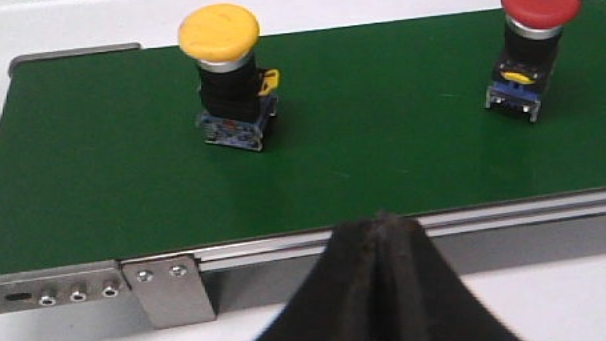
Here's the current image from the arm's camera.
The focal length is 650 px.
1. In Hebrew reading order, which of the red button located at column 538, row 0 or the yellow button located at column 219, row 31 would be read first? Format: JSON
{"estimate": "the red button"}
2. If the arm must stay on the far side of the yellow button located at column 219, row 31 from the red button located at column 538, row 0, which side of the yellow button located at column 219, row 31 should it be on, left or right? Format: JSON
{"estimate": "left"}
